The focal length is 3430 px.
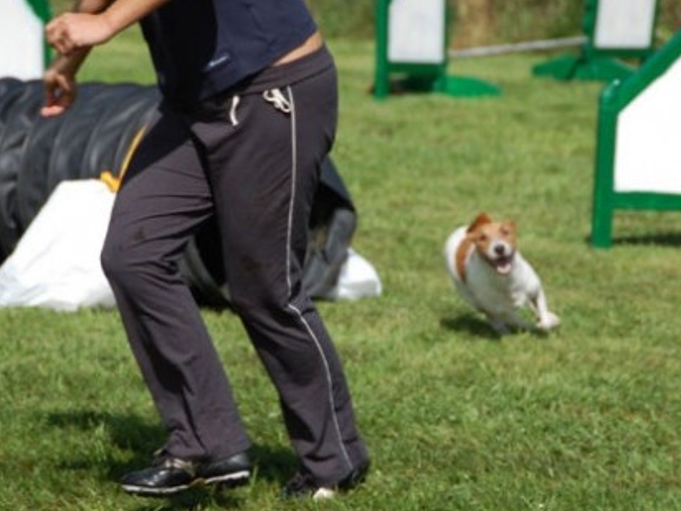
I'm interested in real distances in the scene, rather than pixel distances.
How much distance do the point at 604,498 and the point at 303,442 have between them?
79 cm

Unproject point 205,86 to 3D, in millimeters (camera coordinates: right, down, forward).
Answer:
(-292, -366, 7439)

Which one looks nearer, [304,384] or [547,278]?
[304,384]

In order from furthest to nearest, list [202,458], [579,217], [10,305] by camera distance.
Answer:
1. [579,217]
2. [10,305]
3. [202,458]

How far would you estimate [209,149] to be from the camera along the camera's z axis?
7.53 metres

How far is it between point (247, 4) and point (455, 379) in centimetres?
344

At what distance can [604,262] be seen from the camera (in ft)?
48.2

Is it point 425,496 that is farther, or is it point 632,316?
point 632,316

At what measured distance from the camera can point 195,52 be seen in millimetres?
7432

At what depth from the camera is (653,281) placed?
13.9 meters

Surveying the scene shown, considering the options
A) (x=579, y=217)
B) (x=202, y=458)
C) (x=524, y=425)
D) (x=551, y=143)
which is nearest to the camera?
(x=202, y=458)

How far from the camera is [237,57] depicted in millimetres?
7395

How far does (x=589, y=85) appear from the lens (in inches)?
1097

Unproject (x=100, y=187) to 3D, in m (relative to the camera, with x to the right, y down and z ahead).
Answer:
(-0.91, -0.26, 13.02)

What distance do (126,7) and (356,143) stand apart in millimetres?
14255

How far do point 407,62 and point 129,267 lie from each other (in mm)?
18370

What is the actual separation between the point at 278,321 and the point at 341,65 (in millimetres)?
22512

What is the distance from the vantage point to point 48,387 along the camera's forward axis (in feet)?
33.8

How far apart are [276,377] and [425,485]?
2.30 ft

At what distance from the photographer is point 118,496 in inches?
323

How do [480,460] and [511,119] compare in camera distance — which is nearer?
[480,460]

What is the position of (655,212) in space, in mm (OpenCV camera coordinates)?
(1596, -218, 17407)

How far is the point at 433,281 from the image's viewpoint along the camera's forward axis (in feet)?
45.3
